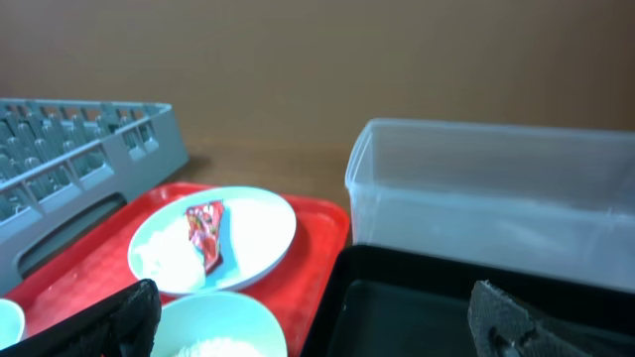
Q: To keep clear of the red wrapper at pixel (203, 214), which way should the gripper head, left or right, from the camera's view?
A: right
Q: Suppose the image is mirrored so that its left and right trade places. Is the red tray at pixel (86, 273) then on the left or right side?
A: right
